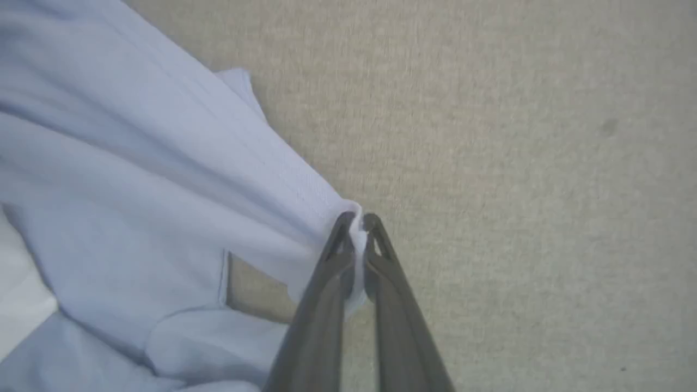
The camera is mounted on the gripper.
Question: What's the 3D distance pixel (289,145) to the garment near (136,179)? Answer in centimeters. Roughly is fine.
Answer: ~8 cm

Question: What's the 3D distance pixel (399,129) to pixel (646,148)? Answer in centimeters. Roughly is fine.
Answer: ~15 cm

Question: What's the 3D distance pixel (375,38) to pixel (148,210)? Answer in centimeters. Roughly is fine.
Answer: ~15 cm

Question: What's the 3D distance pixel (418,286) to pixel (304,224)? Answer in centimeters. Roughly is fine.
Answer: ~7 cm

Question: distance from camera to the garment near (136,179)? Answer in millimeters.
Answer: 131 mm, roughly.

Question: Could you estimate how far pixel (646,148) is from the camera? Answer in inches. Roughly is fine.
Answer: I'd estimate 6 in.

